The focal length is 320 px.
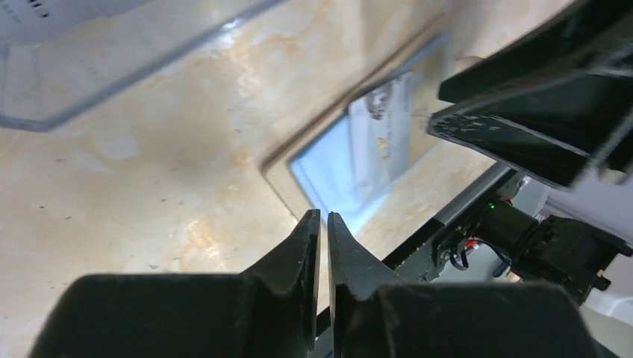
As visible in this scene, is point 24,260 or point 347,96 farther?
point 347,96

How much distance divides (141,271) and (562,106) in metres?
0.220

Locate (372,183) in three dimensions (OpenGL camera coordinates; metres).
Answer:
(0.039, -0.004, -0.247)

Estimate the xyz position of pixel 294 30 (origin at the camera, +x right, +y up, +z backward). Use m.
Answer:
(-0.013, 0.069, -0.149)

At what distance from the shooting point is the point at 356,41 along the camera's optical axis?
0.174 meters

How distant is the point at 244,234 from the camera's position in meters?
0.195

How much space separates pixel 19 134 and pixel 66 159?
1.5 cm

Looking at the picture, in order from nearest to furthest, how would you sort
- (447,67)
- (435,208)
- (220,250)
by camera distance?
(220,250) → (447,67) → (435,208)

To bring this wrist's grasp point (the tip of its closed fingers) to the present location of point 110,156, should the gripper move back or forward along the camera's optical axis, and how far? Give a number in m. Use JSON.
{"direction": "back", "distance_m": 0.022}

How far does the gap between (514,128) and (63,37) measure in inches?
7.70

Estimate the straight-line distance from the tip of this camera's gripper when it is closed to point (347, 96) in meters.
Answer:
0.082

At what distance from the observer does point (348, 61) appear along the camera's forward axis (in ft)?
0.585

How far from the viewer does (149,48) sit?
0.117 meters

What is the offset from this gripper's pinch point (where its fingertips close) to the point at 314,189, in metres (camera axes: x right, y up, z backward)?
(-0.004, 0.013, -0.052)

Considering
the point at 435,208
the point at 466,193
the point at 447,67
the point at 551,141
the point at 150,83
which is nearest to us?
the point at 150,83

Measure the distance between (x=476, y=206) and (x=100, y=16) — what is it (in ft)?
1.389

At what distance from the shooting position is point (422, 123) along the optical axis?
0.835ft

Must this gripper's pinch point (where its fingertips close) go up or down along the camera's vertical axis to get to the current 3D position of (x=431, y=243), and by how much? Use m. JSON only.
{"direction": "down", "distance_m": 0.062}

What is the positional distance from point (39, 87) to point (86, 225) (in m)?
0.059

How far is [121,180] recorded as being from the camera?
0.134 metres

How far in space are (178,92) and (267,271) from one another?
90 millimetres

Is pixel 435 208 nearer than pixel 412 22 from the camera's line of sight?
No

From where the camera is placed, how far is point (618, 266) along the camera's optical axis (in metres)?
0.327

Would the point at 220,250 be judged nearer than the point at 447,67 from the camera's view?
Yes

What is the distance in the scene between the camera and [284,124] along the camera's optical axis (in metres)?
0.173

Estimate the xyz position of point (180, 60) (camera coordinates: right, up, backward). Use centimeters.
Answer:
(-5.6, 4.7, -12.6)

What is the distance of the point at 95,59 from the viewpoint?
0.358 feet
